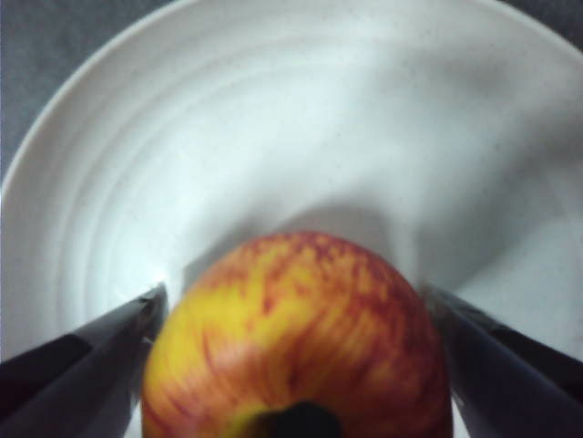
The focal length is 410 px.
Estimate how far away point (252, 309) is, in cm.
7.7
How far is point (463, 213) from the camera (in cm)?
12.8
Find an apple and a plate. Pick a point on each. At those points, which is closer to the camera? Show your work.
Apple: at (302, 324), depth ≈ 7.6 cm
Plate: at (412, 130), depth ≈ 12.5 cm
Comparison: 7.6 < 12.5
Answer: apple
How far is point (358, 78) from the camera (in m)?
0.123
